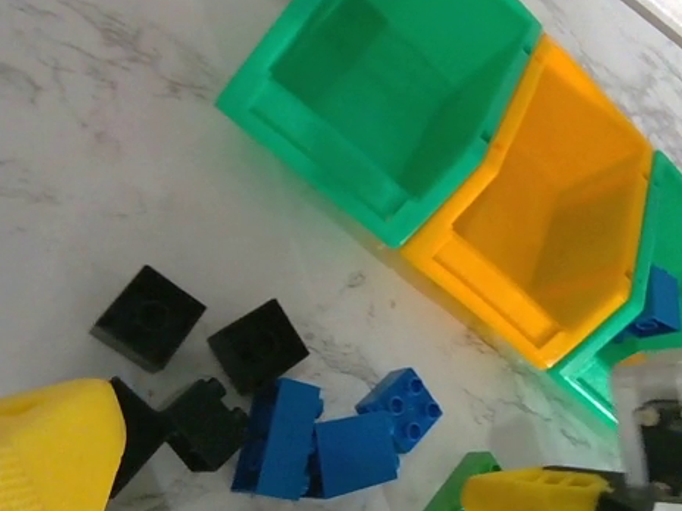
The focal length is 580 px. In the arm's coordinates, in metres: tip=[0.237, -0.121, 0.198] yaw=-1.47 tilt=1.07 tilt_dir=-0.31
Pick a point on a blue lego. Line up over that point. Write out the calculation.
Blue lego: at (656, 303)
Going straight down, the gripper lands at: (153, 452)
Offset right in the image ≈ 0.281 m
Offset up in the image ≈ 0.101 m
Image right, in the arm's axes = (cos(yaw), sin(yaw)) = (cos(-1.47), sin(-1.47)) = (0.101, -0.995)
Image up, in the arm's axes = (-sin(yaw), cos(yaw)) = (0.995, 0.101)
Move = offset right × image right + offset up × image up = 0.281 × (0.101, -0.995) + 0.101 × (0.995, 0.101) = (0.129, -0.269) m
Target = tip + move = (0.237, -0.121) + (0.129, -0.269) = (0.366, -0.390) m
Length of the move = √(0.129² + (-0.269)²) = 0.298 m
Lined up before moving (within 0.02 m)? 0.298 ≥ 0.02, so no
